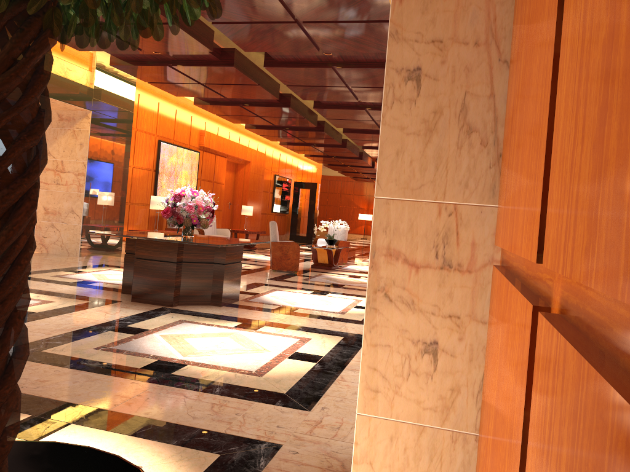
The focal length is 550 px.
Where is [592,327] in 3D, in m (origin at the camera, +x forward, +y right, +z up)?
(0.45, 0.23, -0.09)

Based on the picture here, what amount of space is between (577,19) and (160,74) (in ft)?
30.5

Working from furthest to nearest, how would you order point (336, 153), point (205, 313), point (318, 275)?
point (336, 153)
point (318, 275)
point (205, 313)

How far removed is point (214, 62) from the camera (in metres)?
8.33

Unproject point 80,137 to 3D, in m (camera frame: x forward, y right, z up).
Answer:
(10.24, -4.41, 1.45)

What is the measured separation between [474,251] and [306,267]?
10504mm

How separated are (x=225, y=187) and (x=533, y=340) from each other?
16.7m

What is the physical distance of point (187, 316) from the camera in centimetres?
557

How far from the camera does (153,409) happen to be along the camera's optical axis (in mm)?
2987

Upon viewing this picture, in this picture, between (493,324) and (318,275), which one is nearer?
(493,324)

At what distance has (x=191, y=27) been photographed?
6.93 metres

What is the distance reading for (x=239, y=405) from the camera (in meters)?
3.15

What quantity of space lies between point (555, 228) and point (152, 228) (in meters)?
12.8

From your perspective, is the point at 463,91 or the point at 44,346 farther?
the point at 44,346

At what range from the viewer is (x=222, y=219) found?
17.2 meters

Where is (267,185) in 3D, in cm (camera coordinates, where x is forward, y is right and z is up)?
(1996, -172, 106)

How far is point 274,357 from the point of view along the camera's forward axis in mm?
4266

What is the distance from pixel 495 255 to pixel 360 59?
21.8ft

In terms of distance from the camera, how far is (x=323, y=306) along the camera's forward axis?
6853mm

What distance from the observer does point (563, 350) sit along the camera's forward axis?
0.45 m

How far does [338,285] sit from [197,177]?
264 inches

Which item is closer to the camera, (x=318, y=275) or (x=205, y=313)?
(x=205, y=313)

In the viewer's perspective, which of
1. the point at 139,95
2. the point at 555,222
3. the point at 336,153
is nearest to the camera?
the point at 555,222
